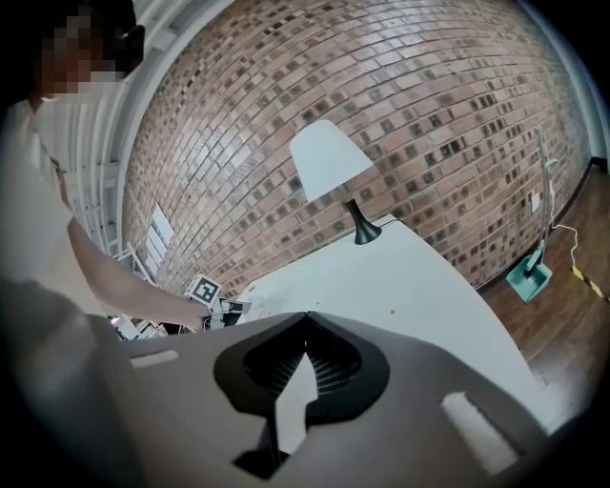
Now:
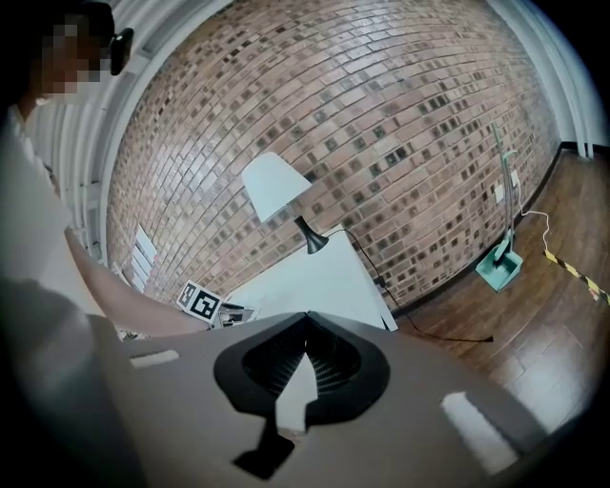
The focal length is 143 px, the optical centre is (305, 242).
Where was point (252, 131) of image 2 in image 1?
[297, 102]
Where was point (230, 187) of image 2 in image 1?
[266, 163]
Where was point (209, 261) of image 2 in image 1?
[231, 246]
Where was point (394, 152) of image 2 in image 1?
[448, 143]
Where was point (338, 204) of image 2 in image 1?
[390, 192]
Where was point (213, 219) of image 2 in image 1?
[241, 199]
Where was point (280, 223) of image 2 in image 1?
[321, 208]
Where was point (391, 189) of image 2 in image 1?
[444, 182]
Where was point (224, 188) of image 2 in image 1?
[259, 164]
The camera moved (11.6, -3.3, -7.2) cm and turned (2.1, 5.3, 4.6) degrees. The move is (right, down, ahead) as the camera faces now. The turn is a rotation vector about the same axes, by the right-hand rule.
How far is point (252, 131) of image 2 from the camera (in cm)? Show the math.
Same point in image 1: (297, 102)
Lens distortion: too large to triangulate
Depth ≈ 49.8 cm
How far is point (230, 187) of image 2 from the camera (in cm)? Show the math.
Same point in image 1: (266, 163)
Lens distortion: too large to triangulate
Depth ≈ 60.2 cm
